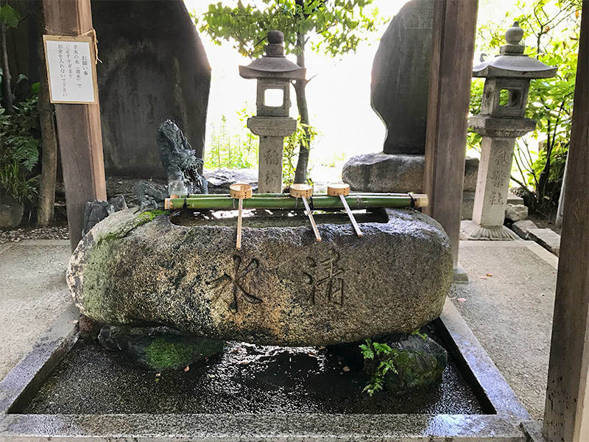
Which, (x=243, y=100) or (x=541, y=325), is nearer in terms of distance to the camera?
(x=541, y=325)

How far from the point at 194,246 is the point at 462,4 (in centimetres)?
291

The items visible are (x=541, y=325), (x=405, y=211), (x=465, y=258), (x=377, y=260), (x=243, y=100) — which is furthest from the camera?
(x=243, y=100)

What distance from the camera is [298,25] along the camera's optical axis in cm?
577

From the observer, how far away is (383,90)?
20.5ft

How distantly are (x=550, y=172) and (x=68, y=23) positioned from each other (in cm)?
635

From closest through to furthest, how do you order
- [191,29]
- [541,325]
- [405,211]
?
[405,211] → [541,325] → [191,29]

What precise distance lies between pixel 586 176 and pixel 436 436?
4.38ft

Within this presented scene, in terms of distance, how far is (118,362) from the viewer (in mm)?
2918

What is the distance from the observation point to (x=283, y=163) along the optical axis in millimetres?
7094

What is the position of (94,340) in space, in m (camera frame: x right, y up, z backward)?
(-1.38, -0.82, -3.15)

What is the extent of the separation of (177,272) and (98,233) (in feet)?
2.05

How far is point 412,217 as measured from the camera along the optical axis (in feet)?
9.33

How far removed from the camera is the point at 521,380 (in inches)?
112

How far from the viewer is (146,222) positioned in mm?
2740

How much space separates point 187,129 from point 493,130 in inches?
160

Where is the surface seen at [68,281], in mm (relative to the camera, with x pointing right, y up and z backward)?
(-1366, -362, -2760)

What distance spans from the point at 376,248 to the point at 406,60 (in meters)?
4.39

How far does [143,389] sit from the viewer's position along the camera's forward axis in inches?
105

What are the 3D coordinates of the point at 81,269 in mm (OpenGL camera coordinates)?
(-1247, -282, -2676)

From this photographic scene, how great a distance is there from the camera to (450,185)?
401cm

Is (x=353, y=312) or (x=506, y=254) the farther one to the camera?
(x=506, y=254)

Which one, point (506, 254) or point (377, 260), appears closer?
point (377, 260)
